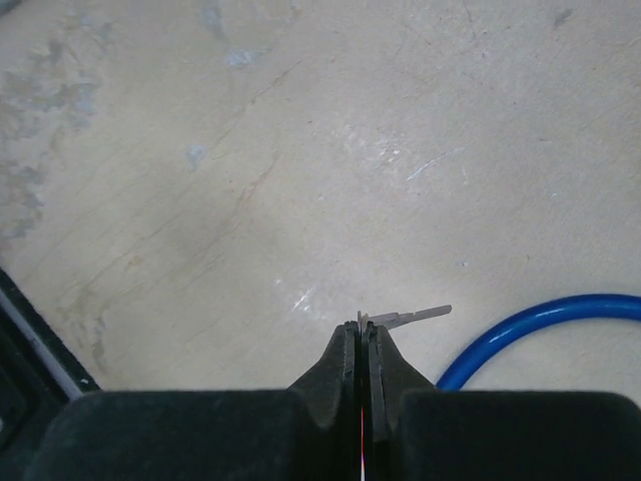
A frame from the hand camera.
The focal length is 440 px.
How far from the camera would you say pixel (290, 250) is? 27.2 centimetres
How far from the camera would you say pixel (472, 52) is? 23.0 centimetres
How far from the camera would you say pixel (562, 27) is? 21.2 centimetres
How far from the camera would you say pixel (552, 83) is? 21.4 centimetres
